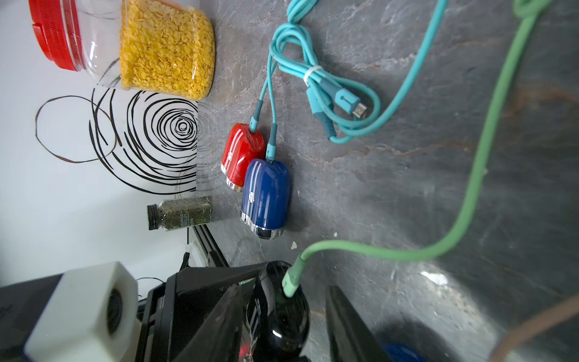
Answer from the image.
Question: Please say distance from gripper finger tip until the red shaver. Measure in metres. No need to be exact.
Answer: 0.15 m.

